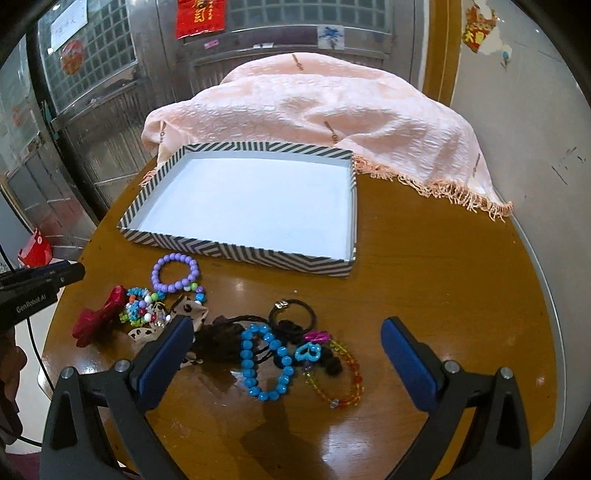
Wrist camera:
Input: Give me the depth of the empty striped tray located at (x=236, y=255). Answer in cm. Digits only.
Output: 25.4
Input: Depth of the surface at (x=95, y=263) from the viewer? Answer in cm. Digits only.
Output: 28.0
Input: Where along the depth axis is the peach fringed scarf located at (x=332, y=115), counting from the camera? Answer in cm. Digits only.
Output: 36.8
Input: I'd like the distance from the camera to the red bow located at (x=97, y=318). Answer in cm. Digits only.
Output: 19.9
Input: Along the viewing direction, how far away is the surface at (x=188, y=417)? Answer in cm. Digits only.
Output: 16.1
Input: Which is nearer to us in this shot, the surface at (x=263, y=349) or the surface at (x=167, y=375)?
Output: surface at (x=167, y=375)
